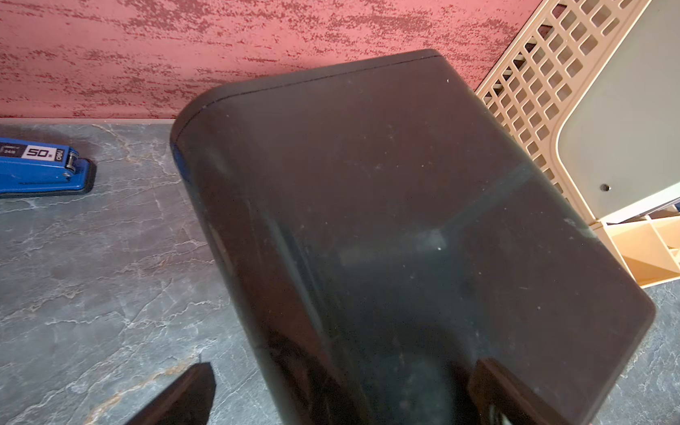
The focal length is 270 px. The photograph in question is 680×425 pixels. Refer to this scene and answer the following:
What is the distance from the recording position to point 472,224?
0.14m

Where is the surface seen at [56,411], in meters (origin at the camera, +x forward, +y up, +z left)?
(0.201, -0.137, 0.208)

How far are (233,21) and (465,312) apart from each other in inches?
12.59

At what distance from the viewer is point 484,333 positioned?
109mm

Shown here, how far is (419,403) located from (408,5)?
35.4 centimetres

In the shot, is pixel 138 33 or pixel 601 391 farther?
pixel 138 33

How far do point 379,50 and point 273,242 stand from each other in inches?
12.70

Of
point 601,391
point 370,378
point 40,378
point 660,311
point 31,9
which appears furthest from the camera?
point 660,311

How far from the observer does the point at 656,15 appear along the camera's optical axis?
0.25 metres

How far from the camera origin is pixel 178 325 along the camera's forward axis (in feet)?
0.80

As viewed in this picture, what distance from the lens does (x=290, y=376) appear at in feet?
0.30

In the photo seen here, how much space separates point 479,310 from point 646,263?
37.1cm

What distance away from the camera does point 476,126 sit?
17.7cm

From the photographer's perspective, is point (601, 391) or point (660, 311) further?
point (660, 311)

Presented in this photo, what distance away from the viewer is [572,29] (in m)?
0.31

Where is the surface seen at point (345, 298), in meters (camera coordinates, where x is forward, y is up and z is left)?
(0.100, -0.030, -0.002)

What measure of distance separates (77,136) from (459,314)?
15.54 inches

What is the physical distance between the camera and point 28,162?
0.24 m

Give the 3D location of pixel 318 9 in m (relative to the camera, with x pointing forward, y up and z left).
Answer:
(0.291, 0.198, 0.022)

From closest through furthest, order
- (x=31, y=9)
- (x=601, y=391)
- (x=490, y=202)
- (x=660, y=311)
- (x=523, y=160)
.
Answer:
(x=601, y=391)
(x=490, y=202)
(x=523, y=160)
(x=31, y=9)
(x=660, y=311)

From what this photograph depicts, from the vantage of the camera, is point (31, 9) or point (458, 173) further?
point (31, 9)

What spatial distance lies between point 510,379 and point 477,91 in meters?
0.47

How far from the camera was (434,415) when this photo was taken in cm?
9.0
